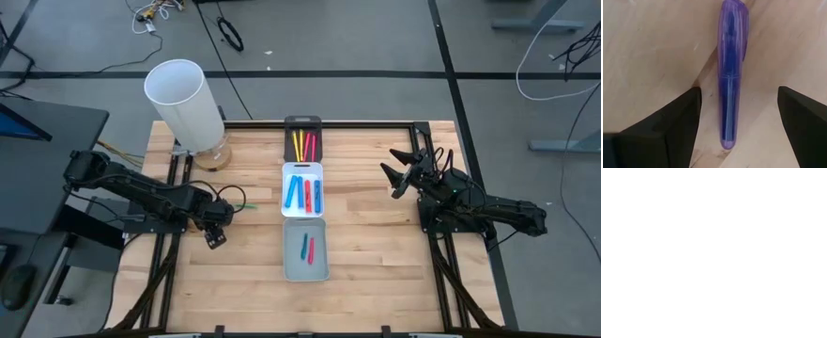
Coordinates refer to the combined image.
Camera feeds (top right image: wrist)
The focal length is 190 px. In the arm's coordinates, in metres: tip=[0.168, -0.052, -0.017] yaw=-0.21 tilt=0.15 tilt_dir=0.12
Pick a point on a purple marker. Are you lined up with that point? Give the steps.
Purple marker: pixel (732, 67)
Spot straight below the gripper: (741, 96)
Gap right in the picture ≈ -0.007 m
Gap up in the picture ≈ 0.021 m
Picture right, in the arm's axes = (cos(yaw), sin(yaw)) = (cos(-0.21), sin(-0.21)) = (0.978, -0.208)
Picture up, in the arm's axes = (-sin(yaw), cos(yaw)) = (0.208, 0.978)
Move = gap right * picture right + gap up * picture up = -0.007 * (0.978, -0.208) + 0.021 * (0.208, 0.978) = (-0.002, 0.022) m
Target = tip + move = (0.168, -0.052) + (-0.002, 0.022) = (0.166, -0.030) m
Distance to move = sqrt((-0.002)^2 + 0.022^2) = 0.022 m
Lined up (within 0.02 m)? 0.022 >= 0.02, so no
